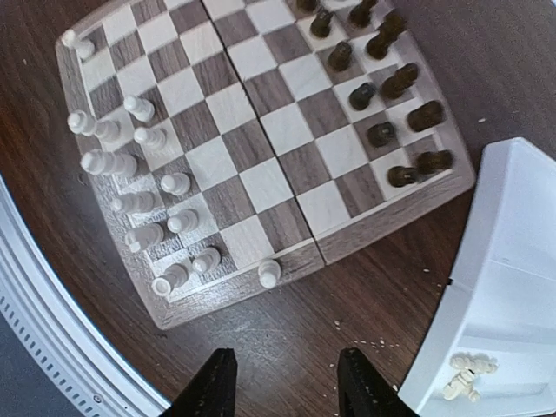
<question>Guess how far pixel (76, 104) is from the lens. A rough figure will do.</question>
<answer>20 centimeters</answer>
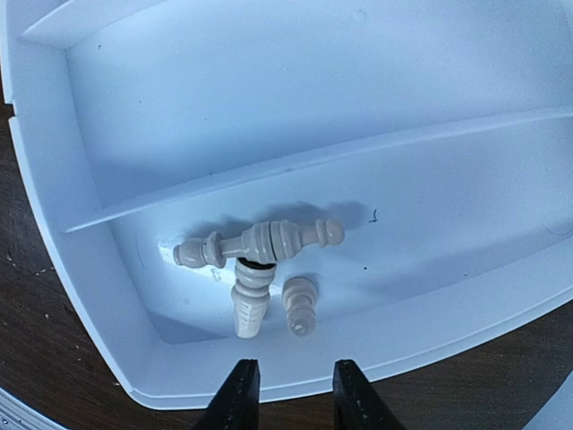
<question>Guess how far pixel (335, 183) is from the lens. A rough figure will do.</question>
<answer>12 centimeters</answer>
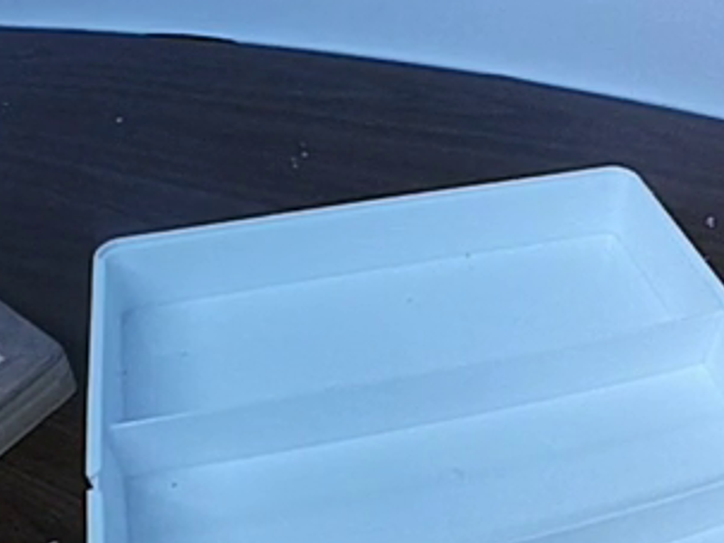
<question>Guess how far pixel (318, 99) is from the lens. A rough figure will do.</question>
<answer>55 centimeters</answer>
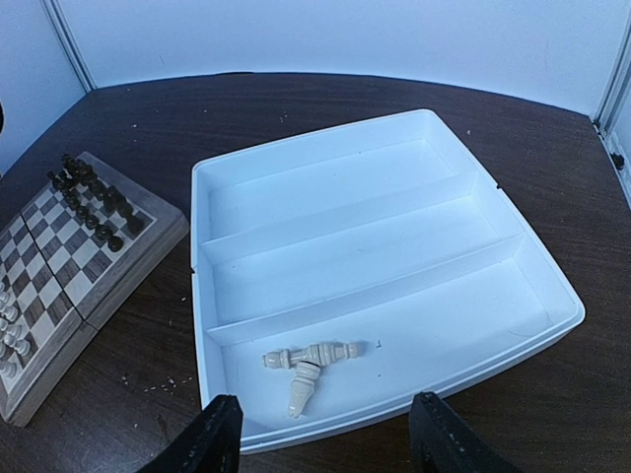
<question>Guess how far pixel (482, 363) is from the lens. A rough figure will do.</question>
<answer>18 centimeters</answer>
